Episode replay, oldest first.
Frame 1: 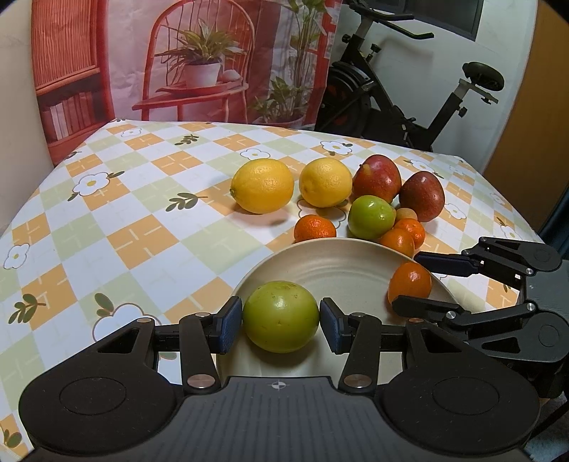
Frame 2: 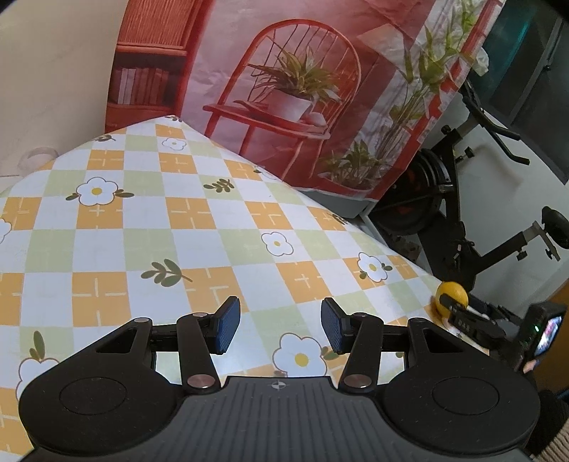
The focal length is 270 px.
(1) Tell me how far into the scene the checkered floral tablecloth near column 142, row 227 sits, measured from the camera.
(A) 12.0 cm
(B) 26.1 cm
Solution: B
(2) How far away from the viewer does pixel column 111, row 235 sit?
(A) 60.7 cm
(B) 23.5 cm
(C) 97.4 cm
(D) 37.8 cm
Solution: B
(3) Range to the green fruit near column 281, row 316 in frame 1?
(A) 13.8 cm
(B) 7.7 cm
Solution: A
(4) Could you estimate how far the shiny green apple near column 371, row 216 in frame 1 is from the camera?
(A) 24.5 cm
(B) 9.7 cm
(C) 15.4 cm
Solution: A
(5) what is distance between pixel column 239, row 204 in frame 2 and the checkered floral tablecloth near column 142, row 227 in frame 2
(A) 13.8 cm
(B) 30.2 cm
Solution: A
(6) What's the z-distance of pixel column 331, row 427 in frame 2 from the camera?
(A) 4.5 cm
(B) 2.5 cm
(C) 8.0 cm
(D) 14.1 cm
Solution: A
